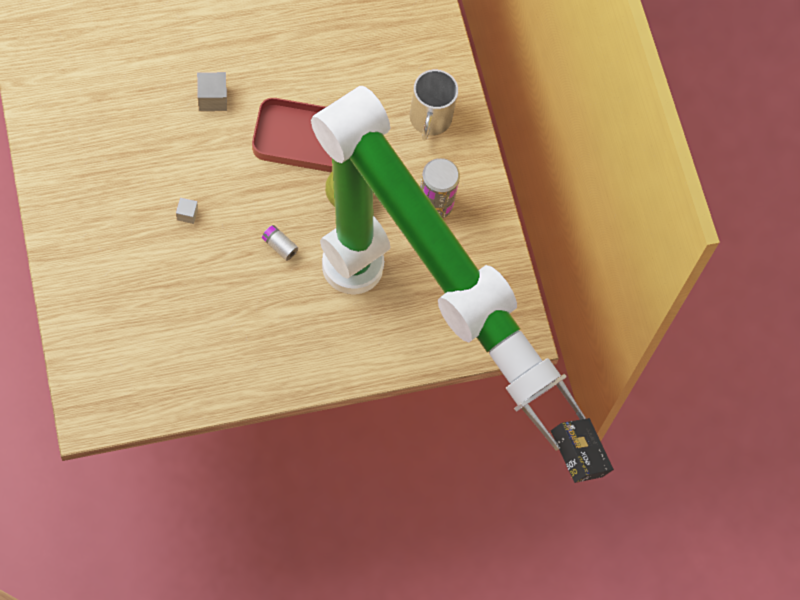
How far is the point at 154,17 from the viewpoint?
3203 millimetres

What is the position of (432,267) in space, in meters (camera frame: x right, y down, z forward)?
(0.050, -0.050, 2.602)

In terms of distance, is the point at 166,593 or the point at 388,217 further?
the point at 166,593

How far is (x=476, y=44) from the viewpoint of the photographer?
12.817 feet

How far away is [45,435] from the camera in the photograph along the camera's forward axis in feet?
11.482

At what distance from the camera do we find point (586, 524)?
3511 mm

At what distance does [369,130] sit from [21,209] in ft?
2.549

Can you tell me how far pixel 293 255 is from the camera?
9.949 feet

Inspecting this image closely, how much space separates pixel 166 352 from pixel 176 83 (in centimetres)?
53.1

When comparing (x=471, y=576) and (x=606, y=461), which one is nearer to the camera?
(x=606, y=461)

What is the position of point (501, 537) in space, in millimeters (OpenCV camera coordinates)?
(208, 486, 3488)

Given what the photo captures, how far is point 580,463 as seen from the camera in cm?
255.5

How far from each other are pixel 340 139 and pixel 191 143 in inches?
24.33

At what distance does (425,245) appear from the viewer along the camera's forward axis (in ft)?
8.505

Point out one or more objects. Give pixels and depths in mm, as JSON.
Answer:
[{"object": "tray", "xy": [289, 135], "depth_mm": 3125}, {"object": "can", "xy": [441, 184], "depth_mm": 2977}]

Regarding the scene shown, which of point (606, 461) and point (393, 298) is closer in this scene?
point (606, 461)

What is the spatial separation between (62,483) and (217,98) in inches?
35.41

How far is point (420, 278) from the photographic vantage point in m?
3.039
